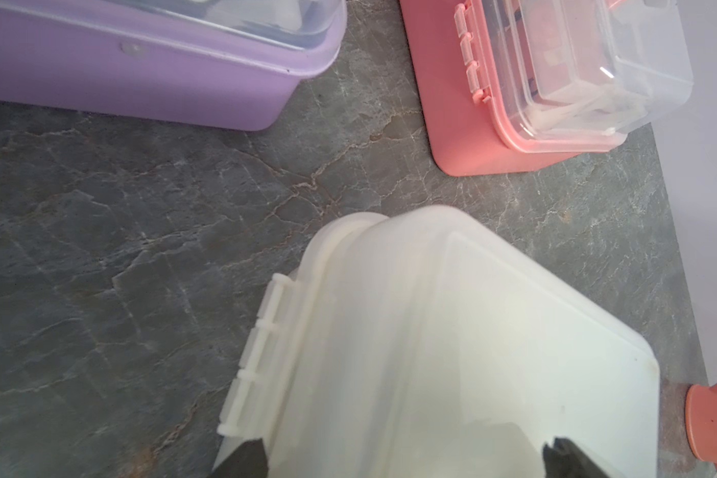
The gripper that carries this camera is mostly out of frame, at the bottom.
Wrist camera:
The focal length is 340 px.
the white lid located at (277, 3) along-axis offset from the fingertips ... 8.1 centimeters.
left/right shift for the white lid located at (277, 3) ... Left: 4.2 centimeters.
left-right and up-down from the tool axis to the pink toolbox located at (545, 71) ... Right: 8.3 centimeters and up: 9.2 centimeters.
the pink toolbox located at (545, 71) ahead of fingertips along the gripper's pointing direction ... 15.8 centimeters.
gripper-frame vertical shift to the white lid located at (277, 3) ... Up: 11.0 centimeters.
